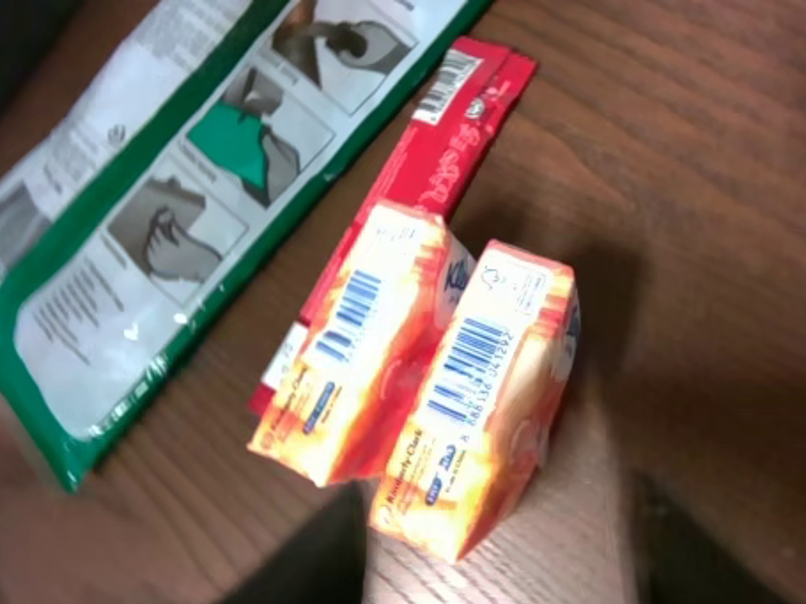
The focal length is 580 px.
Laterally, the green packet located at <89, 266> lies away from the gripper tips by 15.6 centimeters to the left.
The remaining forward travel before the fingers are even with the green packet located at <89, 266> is 13.8 centimeters.
